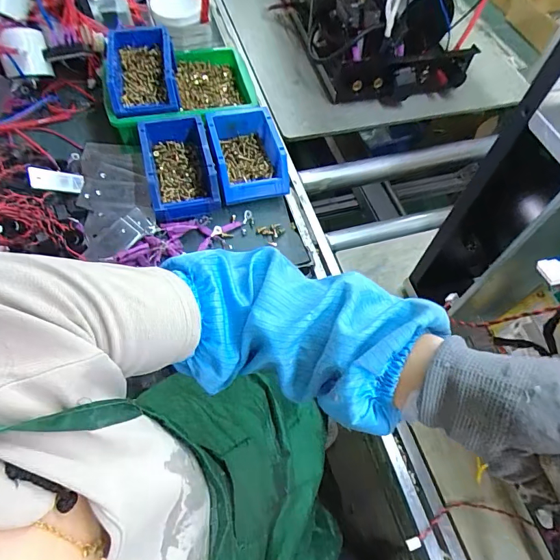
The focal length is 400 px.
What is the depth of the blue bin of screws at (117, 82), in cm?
67.3
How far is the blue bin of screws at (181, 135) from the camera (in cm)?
63.2
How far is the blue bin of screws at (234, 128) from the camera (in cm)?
65.7
